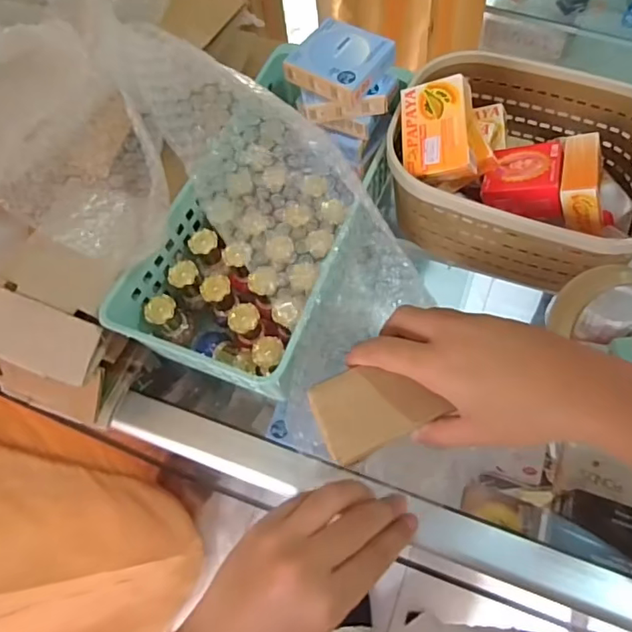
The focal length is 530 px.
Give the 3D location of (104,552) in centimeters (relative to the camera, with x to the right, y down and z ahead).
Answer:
(-33.5, 37.4, 96.8)

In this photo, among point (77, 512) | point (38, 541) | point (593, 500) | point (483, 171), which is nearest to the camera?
point (483, 171)

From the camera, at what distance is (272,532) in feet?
1.151

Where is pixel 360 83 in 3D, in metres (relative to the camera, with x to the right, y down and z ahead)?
(0.035, -0.176, 0.378)

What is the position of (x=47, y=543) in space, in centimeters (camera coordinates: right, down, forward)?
(-36.4, 30.6, 83.2)

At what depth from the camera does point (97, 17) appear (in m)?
0.376

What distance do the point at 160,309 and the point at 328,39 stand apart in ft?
0.797

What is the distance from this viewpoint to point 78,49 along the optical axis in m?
0.359

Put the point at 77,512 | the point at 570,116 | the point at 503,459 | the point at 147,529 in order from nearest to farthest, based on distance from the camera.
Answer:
the point at 570,116 < the point at 503,459 < the point at 77,512 < the point at 147,529

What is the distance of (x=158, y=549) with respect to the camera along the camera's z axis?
111.8 cm

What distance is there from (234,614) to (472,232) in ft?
0.966

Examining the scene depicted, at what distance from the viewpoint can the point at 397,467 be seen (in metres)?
0.581

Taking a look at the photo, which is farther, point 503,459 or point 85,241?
point 503,459

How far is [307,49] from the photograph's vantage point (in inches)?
15.44

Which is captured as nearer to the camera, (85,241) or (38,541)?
(85,241)

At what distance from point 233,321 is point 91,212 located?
13.5 cm

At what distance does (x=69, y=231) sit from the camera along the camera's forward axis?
0.402 m

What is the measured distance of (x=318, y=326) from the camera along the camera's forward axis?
0.378m

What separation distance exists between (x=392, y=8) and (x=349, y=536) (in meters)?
1.049

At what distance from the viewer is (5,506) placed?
2.428 ft

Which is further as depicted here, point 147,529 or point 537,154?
point 147,529

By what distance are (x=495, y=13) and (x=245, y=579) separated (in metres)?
1.891

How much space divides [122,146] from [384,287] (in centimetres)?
22.7
